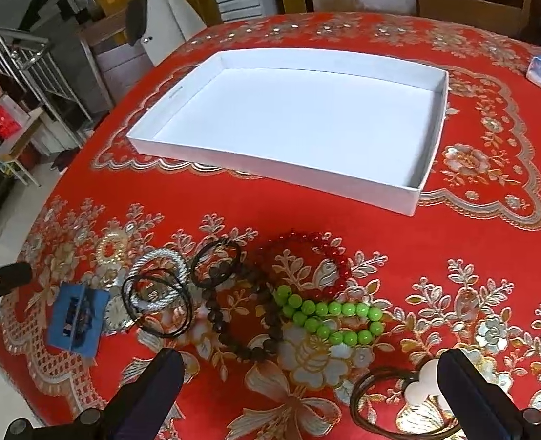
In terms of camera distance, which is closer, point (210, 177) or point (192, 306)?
point (192, 306)

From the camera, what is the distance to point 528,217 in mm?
192

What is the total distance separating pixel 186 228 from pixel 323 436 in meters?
0.204

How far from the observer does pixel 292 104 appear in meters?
0.335

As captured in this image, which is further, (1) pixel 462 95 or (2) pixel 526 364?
(1) pixel 462 95

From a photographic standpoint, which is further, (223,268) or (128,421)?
(223,268)

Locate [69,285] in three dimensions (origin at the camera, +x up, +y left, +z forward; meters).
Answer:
(-0.053, 0.195, 0.238)

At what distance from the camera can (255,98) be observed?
1.188 feet

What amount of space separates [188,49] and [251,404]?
26.67 inches

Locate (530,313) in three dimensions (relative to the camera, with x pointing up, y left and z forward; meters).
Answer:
(-0.061, -0.188, 0.150)

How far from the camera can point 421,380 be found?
151mm

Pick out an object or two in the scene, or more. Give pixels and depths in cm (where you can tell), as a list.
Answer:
- silver-and-black bangles [159, 296]
- red bead strand [318, 256]
- white heart-shaped pendant [420, 389]: 14.8 cm
- bright green bead strand [333, 313]
- shallow white rectangular tray [430, 154]
- dark brown bead bracelet [245, 310]

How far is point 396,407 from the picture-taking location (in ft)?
0.481

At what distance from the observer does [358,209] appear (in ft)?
0.773

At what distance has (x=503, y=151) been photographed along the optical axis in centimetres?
23.7

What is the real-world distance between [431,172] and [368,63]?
0.591ft

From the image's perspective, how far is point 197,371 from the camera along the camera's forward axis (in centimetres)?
19.2

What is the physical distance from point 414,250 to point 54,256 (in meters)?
0.397
